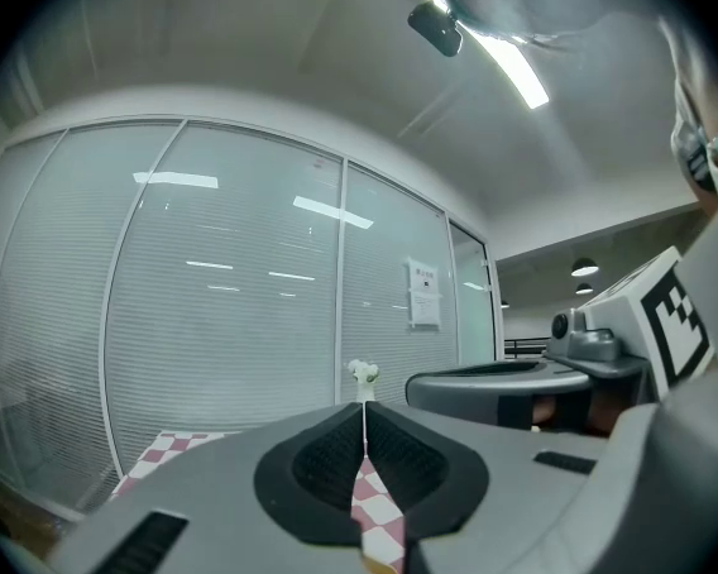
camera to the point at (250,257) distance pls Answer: about 81.8 centimetres
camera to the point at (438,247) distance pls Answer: about 157.6 centimetres
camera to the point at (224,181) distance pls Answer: about 81.2 centimetres
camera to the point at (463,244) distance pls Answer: about 193.4 centimetres
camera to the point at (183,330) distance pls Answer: about 60.5 centimetres
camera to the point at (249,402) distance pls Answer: about 66.7 centimetres
